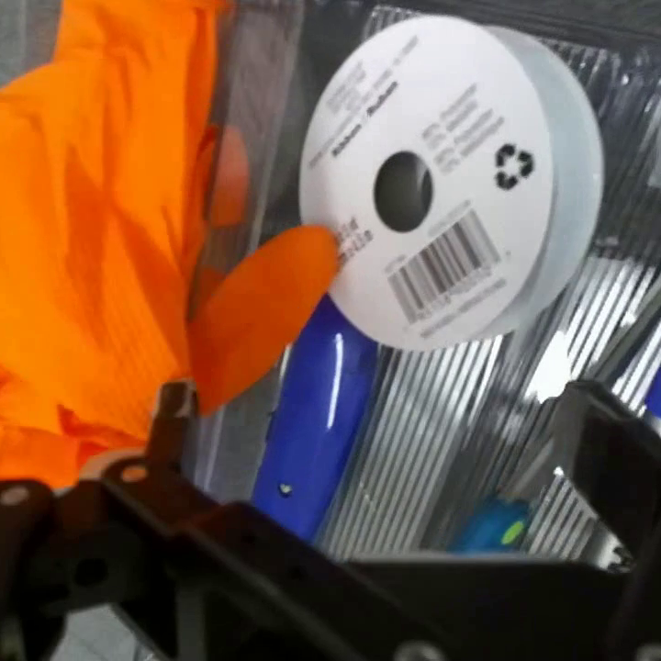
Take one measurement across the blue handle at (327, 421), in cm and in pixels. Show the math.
Physical size ≈ 2.8 cm
Edges: (277, 407), (359, 430)
Apparent size = √((359 − 277)² + (430 − 407)²) = 85 px
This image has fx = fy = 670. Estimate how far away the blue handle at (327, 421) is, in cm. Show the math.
Depth = focal length × physical size ÷ apparent size = 670 × 2.8 ÷ 85 = 22.1 cm
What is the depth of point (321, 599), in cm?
7.9
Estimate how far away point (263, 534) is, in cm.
9.2
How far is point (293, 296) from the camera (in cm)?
18.9
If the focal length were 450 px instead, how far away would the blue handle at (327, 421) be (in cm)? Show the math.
Depth = focal length × physical size ÷ apparent size = 450 × 2.8 ÷ 85 = 14.8 cm
